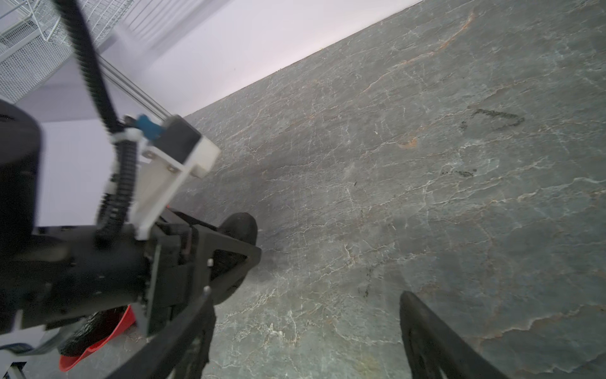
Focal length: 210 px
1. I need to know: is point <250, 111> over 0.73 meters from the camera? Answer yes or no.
No
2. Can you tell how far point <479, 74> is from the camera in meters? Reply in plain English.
The estimated depth of point <479, 74> from the camera is 0.247 meters.
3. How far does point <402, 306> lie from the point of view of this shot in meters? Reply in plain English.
In this image, the depth of point <402, 306> is roughly 0.093 meters.
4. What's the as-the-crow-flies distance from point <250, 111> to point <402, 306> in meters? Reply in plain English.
The distance of point <250, 111> from point <402, 306> is about 0.511 meters.
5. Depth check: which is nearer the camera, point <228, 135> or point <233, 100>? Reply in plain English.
Comparing how far point <228, 135> and point <233, 100> are from the camera, the nearer is point <228, 135>.
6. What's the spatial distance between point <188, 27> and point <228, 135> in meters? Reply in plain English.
The estimated distance from point <228, 135> to point <188, 27> is 0.291 meters.
